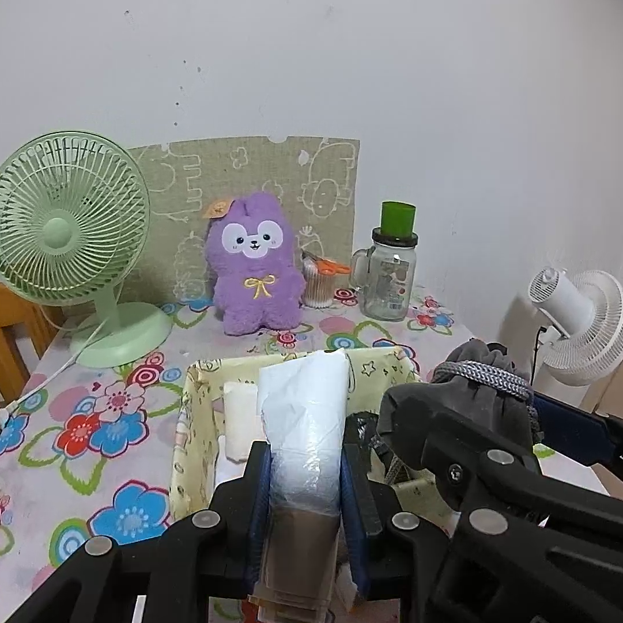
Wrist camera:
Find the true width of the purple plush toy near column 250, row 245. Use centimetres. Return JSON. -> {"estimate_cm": 12.3}
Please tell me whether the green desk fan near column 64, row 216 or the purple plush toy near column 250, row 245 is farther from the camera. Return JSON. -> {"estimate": "purple plush toy"}
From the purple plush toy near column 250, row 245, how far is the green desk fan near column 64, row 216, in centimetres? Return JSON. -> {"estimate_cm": 27.1}
